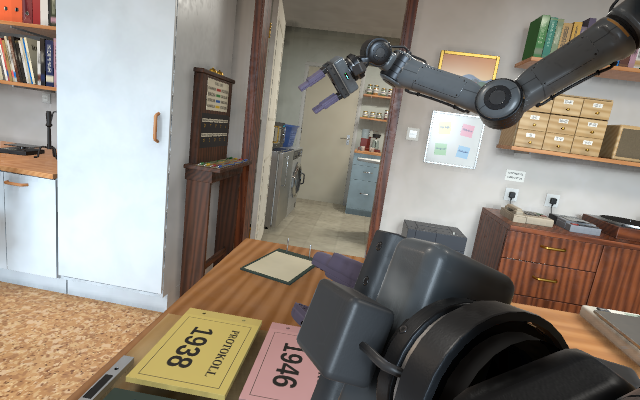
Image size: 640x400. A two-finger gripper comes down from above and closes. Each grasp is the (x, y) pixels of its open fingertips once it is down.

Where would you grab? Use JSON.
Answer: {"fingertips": [[437, 302], [536, 376]]}

